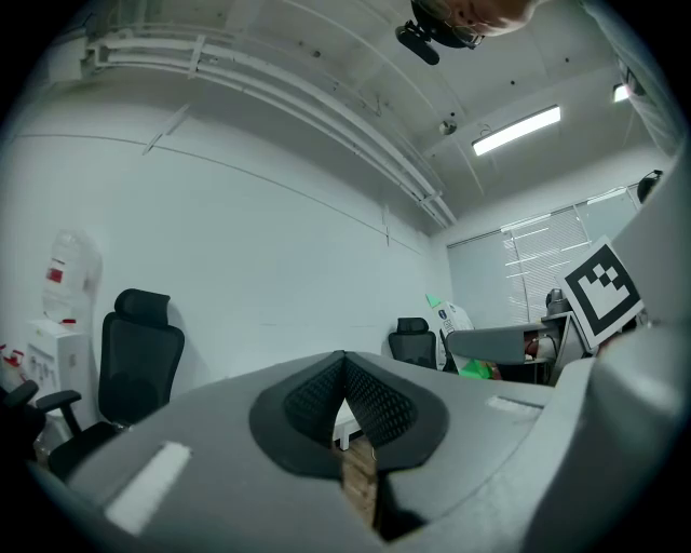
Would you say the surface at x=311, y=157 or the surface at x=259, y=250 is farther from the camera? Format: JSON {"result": "surface at x=311, y=157"}
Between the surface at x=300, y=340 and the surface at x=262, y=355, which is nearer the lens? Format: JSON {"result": "surface at x=262, y=355"}
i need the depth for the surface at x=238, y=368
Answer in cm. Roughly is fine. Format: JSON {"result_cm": 79}
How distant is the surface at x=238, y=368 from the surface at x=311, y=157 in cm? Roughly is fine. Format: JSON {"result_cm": 200}
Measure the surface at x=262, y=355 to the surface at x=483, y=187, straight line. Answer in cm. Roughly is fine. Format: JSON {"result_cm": 397}
